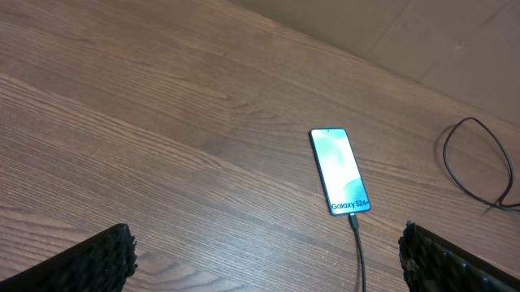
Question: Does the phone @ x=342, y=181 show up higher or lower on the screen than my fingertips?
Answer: The phone @ x=342, y=181 is higher in the image.

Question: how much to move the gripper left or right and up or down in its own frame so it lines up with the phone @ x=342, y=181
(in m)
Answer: Go 0.14 meters to the right and 0.18 meters down.

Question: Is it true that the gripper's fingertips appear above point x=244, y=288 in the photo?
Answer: Yes.

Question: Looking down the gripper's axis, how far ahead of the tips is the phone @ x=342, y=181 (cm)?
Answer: Looks like 31 centimeters.

